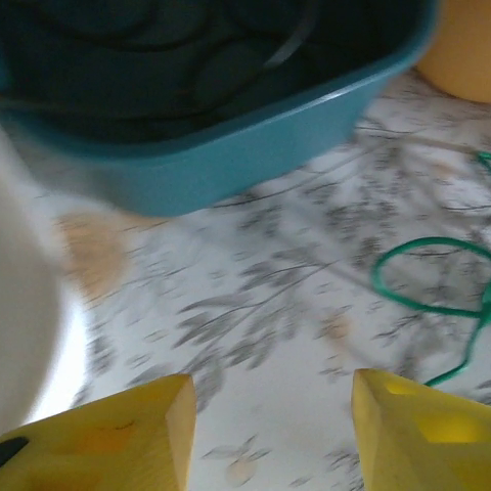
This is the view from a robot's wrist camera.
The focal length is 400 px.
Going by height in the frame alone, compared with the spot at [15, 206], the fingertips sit lower.
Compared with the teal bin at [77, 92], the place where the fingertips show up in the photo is lower.
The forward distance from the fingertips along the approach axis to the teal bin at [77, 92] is 13.1 cm.
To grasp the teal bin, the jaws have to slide left.
